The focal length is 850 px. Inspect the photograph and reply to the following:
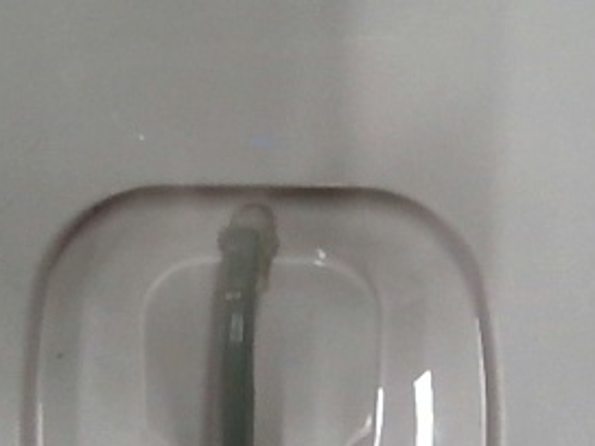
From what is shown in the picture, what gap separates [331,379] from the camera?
0.17 meters

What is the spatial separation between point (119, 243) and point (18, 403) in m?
0.04

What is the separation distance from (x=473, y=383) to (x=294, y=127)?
0.209 ft

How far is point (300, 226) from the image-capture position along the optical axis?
170mm

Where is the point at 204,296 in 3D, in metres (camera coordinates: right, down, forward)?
(-0.019, 0.015, 0.174)

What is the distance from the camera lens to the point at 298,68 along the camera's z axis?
0.16 m

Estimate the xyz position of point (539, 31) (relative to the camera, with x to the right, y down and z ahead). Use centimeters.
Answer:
(4.5, -3.6, 16.1)

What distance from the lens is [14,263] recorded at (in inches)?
6.77

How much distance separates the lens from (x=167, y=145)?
0.17 m

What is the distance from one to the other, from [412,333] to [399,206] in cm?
2.6

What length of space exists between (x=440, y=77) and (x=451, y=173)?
0.02 meters

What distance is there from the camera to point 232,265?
16.7cm

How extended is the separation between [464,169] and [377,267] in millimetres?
26

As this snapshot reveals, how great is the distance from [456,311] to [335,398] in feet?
0.10

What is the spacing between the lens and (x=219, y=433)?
0.16 m

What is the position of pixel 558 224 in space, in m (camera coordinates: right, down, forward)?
(0.051, 0.000, 0.167)

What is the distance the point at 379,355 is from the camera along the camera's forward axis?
0.570ft

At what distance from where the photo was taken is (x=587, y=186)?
165mm
